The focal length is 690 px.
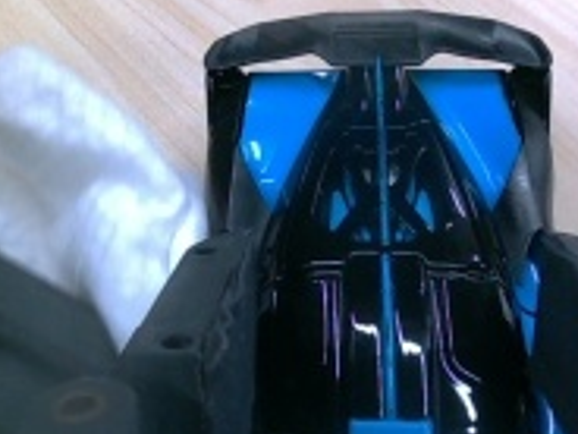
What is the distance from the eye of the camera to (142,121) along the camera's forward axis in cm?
17.4

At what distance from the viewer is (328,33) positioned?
0.143m

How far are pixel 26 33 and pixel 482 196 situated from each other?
0.141 m

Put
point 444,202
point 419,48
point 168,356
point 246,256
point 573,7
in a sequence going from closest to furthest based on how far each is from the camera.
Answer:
point 168,356 < point 246,256 < point 444,202 < point 419,48 < point 573,7

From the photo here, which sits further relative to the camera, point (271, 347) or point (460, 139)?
point (460, 139)

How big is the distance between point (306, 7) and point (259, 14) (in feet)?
0.044

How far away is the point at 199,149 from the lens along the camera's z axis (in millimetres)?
168

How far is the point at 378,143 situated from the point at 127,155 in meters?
0.050

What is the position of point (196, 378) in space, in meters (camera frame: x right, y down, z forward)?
(-0.008, 0.015, 0.063)

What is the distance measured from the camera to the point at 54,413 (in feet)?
0.202

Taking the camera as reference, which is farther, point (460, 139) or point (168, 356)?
point (460, 139)

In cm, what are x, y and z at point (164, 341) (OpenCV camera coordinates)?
(-1.2, 1.2, 6.6)

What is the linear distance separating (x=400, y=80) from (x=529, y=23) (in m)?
0.073

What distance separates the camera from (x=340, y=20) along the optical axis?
0.144 metres

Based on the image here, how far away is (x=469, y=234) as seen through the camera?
0.343 feet

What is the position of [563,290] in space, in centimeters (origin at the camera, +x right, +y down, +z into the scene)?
(3.4, 0.9, 8.2)

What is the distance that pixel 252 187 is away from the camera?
0.120 metres

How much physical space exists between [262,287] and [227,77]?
2.24 inches

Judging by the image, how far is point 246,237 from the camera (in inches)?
3.60

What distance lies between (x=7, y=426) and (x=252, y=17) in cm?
13.3

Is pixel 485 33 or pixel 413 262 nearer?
pixel 413 262

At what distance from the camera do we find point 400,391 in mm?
95

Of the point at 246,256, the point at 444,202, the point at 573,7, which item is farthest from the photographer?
the point at 573,7
